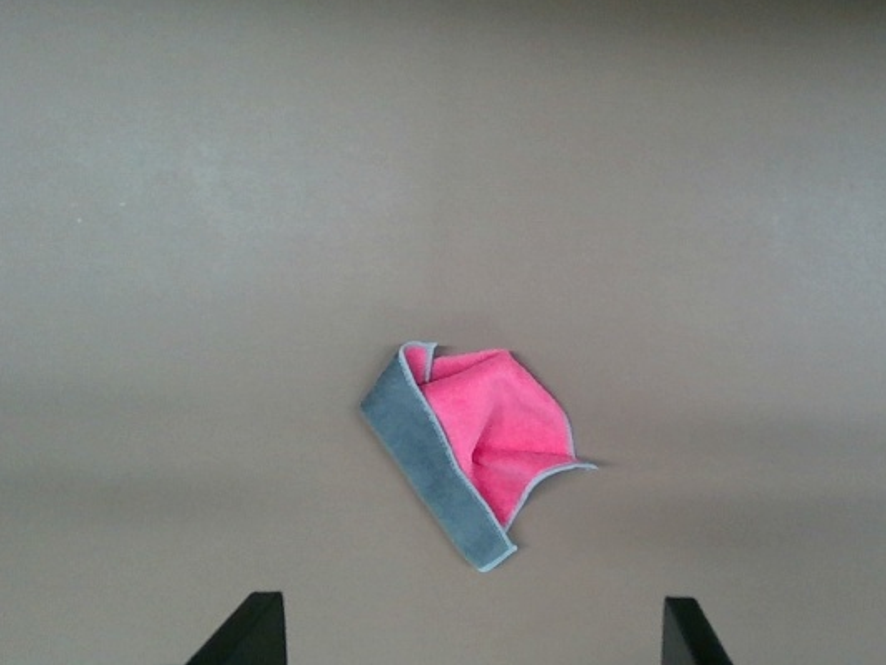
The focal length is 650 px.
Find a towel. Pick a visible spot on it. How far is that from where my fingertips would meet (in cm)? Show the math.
Where the fingertips would meet: at (480, 609), depth ≈ 16.4 cm
Towel: at (469, 423), depth ≈ 54.9 cm
Forward = object depth - fingertip depth = 54.9 - 16.4 = 38.5 cm
Right of the fingertips ≈ -3.5 cm
Down from the fingertips ≈ -1.9 cm
Total distance = √(forward² + right² + down²) = √(38.5² + (-3.5)² + (-1.9)²) = 38.7 cm
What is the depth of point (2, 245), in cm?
54.2
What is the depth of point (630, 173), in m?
0.544
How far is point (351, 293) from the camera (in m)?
0.554
